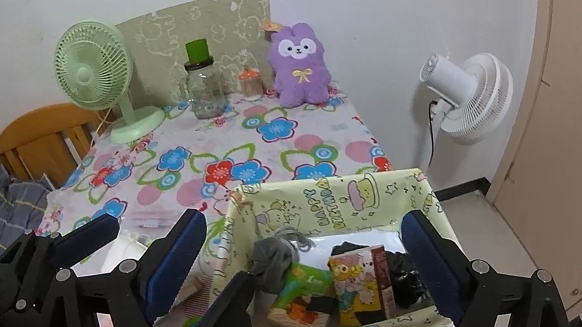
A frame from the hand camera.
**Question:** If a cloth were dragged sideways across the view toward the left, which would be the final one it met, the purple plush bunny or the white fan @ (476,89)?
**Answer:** The purple plush bunny.

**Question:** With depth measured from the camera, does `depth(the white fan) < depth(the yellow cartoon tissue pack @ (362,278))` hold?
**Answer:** No.

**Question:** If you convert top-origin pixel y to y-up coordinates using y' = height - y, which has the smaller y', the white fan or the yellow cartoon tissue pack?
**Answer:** The yellow cartoon tissue pack.

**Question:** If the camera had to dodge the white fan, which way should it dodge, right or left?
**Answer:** Left.

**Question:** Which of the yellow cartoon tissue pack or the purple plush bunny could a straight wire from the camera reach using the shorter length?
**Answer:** The yellow cartoon tissue pack.

